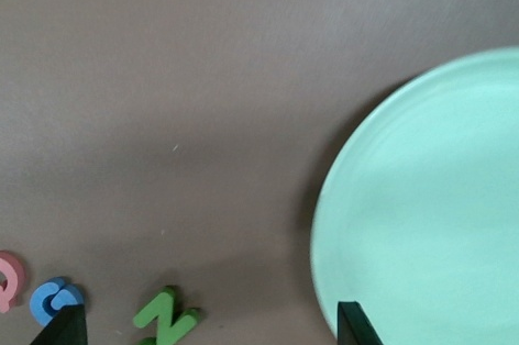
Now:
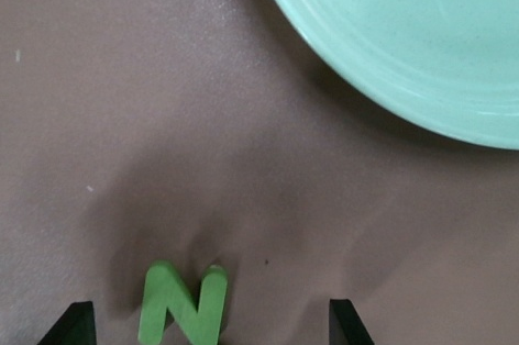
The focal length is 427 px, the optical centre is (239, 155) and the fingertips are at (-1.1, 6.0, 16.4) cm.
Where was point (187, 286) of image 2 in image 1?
[173, 311]
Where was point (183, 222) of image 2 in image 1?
[194, 279]
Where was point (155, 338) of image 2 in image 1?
[141, 324]
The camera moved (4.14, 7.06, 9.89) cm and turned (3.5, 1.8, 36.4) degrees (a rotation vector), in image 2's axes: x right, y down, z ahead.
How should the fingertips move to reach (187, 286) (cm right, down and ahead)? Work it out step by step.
In image 1: (173, 311)
Lens distortion: small
Without the rotation = (173, 311) rotated by (-3.5, -1.8, -36.4) degrees = (275, 353)
Parallax in x = 275 - 187 = 88 px
Pixels from centre = 275 - 239 = 36 px
Depth = (focal length * move right - pixels from centre * move ahead) / parallax = (427 * 4.14 - 36 * 9.89) / 88 = (1767.78 - 356.04) / 88 = 1411.74 / 88 = 16.0 cm
Right of the camera = (x - centre x) * depth / focal length = (187 - 239) * 16.0 / 427 = -1.9 cm
Down from the camera = (y - centre y) * depth / focal length = (286 - 155) * 16.0 / 427 = 4.9 cm
Offset = (right, down, depth) - fingertips = (-1.9, 4.9, 16.0) - (-1.1, 6.0, 16.4) = (-0.8, -1.1, -0.4) cm
Between the fingers? maybe
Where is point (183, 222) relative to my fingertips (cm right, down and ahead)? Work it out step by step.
In image 1: (194, 279)
Lens distortion: small
Without the rotation = (194, 279) rotated by (-3.5, -1.8, -36.4) degrees = (273, 313)
Parallax in y = 313 - 222 = 91 px
Pixels from centre = 313 - 155 = 158 px
Depth = (focal length * move down - pixels from centre * move ahead) / parallax = (427 * 7.06 - 158 * 9.89) / 91 = (3014.62 - 1562.62) / 91 = 1452 / 91 = 16.0 cm
Right of the camera = (x - centre x) * depth / focal length = (183 - 239) * 16.0 / 427 = -2.1 cm
Down from the camera = (y - centre y) * depth / focal length = (222 - 155) * 16.0 / 427 = 2.5 cm
Offset = (right, down, depth) - fingertips = (-2.1, 2.5, 16.0) - (-1.1, 6.0, 16.4) = (-1.0, -3.5, -0.4) cm
Between the fingers? no
